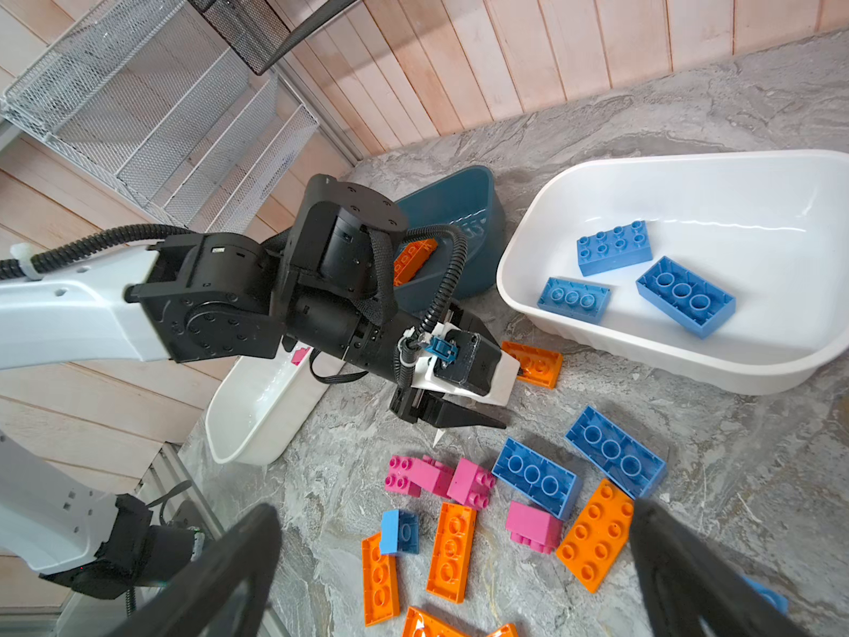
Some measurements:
[request] Can you confirm whether the pink brick @ [474, 482] is wider than 7 cm?
A) No B) Yes
[reply] A
[request] Which way, left or right, should the pink brick @ [474, 482] be dragged across the image to reach the white tub @ [778, 224]?
A) right B) left
[reply] A
[request] State whether the pink brick @ [474, 482] lies to the right or left of the small blue brick @ [635, 469] as seen in the image.
A) right B) left
[reply] B
[request] In the frame, which way do you look from the small blue brick @ [635, 469] to find the white tub @ [778, 224]: down or up?
A) down B) up
[reply] B
[request] In the photo, compared with the pink brick @ [474, 482], is the white tub @ [778, 224] down or up?
A) up B) down
[reply] A
